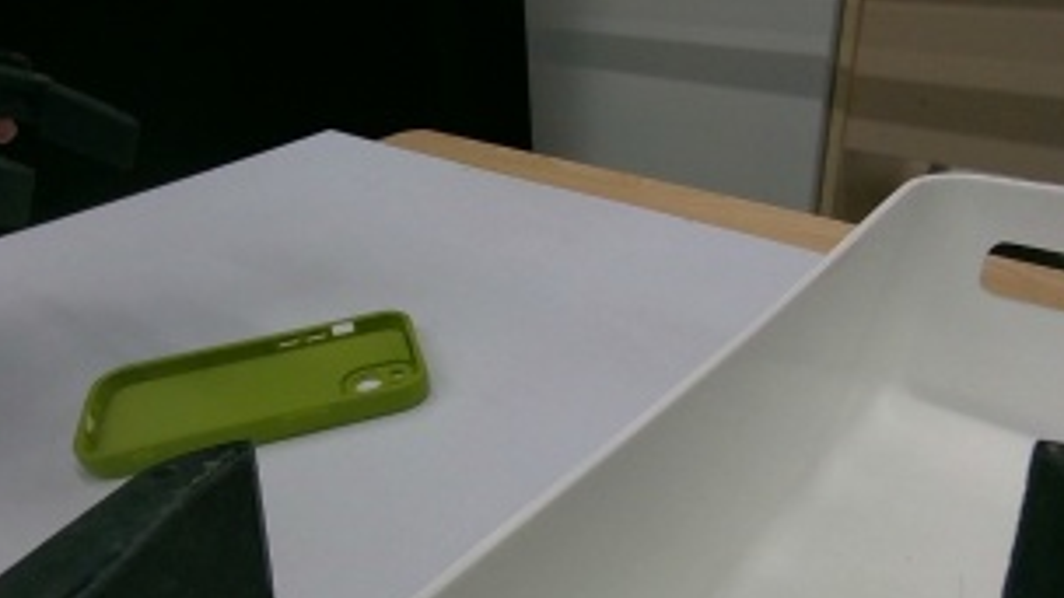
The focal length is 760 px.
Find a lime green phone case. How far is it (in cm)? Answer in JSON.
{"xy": [323, 375], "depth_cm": 36.4}
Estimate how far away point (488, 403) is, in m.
0.341
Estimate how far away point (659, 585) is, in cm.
20.5
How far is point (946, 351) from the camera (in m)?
0.297
